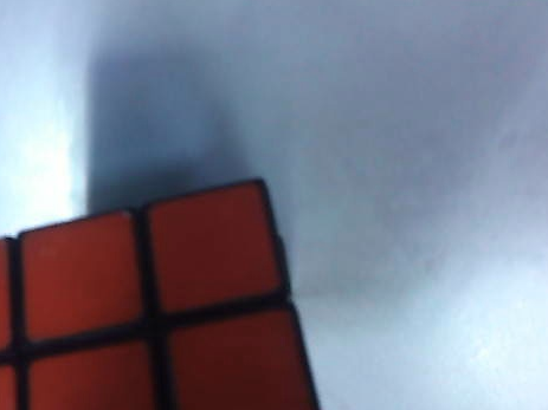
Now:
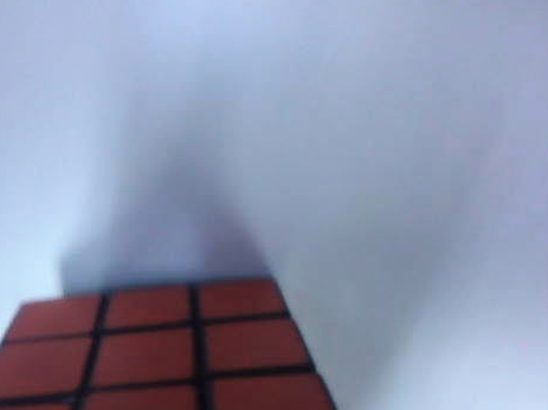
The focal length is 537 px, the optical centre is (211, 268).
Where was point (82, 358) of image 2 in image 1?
on the gripper
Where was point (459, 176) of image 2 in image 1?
out of view
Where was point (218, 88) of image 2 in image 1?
out of view
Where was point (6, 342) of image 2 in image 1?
on the gripper
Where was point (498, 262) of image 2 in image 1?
out of view
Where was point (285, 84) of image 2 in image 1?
out of view
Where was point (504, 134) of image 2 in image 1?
out of view
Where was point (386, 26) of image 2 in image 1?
out of view
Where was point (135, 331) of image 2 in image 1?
on the gripper
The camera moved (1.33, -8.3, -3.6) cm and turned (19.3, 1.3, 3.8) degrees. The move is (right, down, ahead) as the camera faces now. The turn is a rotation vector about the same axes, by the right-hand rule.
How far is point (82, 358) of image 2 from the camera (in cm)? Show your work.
In image 1: it moves with the camera, so can't triangulate
Depth ~ 9.4 cm
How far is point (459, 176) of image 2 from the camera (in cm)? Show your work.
In image 1: out of view, so can't triangulate
Depth ~ 10.5 cm
